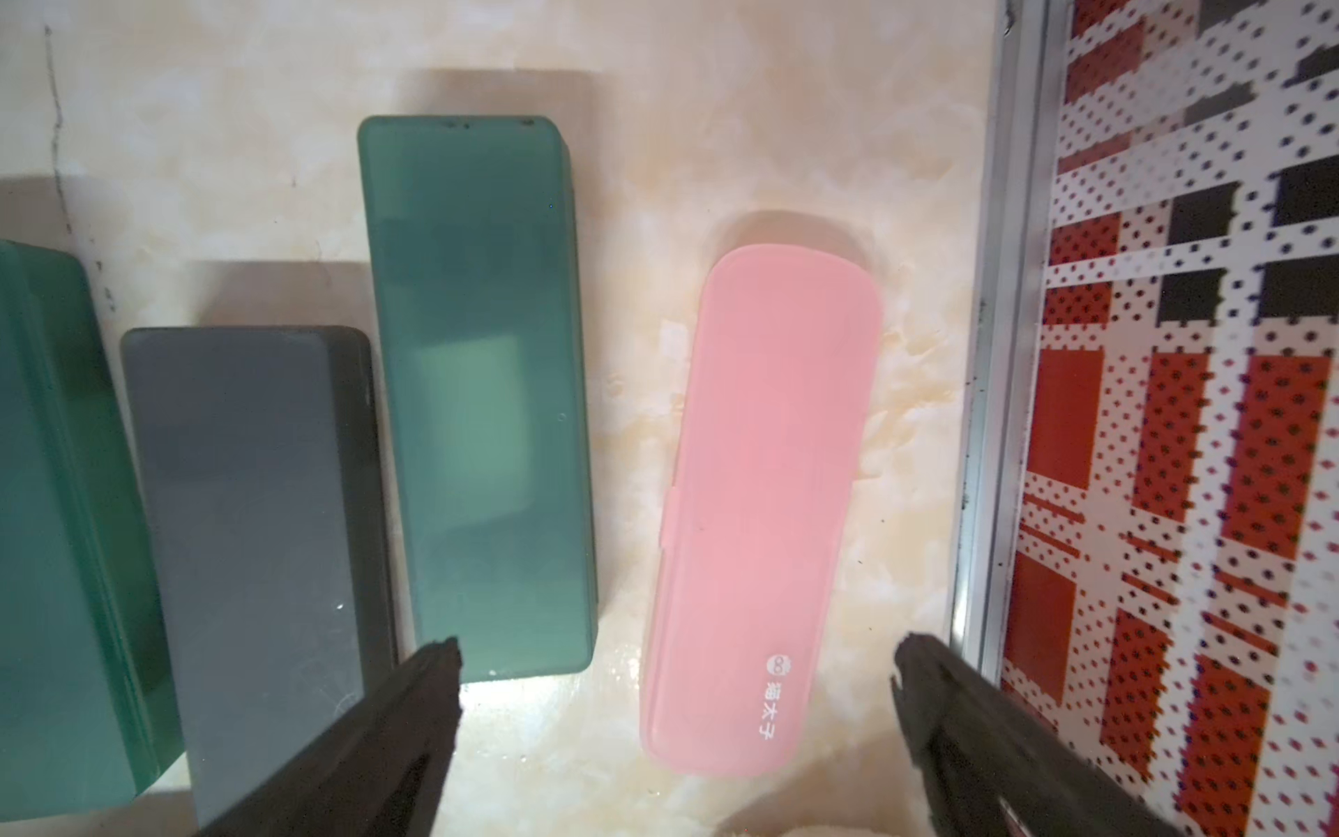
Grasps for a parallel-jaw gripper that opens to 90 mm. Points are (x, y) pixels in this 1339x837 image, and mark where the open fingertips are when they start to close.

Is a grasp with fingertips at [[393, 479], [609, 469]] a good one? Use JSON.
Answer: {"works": true}

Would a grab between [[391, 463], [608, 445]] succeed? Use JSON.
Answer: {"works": true}

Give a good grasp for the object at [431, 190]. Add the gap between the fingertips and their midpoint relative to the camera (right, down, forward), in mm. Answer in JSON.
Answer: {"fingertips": [[385, 420], [609, 407]], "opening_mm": 90, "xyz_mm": [-71, 0, 194]}

